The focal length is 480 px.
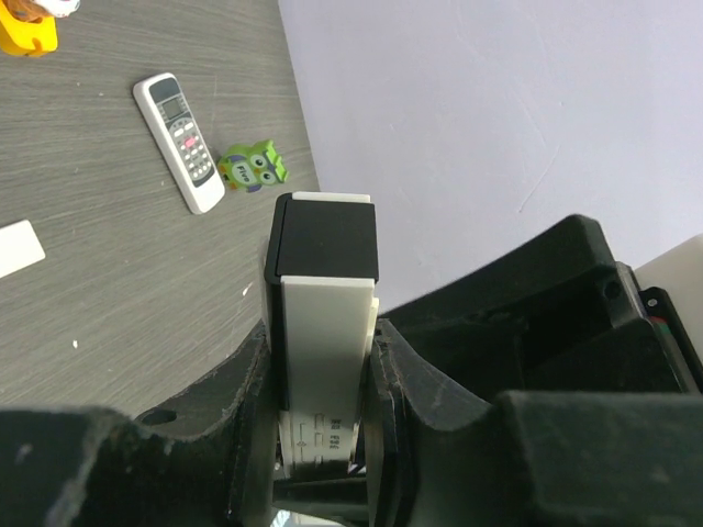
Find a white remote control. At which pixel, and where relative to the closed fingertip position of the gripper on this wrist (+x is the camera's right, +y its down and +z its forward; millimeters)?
[179,143], offset (-157, -134, 300)

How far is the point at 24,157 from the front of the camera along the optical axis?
320 millimetres

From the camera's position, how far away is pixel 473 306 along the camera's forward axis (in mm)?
166

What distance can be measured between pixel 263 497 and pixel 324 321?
36 mm

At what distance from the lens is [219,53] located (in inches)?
22.12

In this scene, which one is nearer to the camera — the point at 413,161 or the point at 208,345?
the point at 208,345

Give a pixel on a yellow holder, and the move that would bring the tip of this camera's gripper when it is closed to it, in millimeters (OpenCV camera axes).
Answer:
(14, 27), offset (-217, -176, 158)

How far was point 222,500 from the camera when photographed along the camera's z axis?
0.063 metres

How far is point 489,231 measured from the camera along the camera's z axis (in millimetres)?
780

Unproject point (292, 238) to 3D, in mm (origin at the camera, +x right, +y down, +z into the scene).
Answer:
(-12, -5, 99)

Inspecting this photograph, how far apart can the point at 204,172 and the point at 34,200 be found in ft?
0.598

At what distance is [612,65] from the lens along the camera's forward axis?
26.20 inches

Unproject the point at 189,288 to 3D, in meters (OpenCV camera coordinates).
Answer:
(-0.161, 0.024, 0.464)

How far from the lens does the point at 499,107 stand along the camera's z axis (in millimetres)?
722

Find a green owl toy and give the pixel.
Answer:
[253,167]

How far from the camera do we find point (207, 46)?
1.774 feet

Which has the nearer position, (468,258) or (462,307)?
(462,307)

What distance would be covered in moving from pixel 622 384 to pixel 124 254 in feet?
1.221

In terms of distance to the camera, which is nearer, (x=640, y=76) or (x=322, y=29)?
(x=640, y=76)

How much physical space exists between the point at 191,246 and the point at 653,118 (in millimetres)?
641
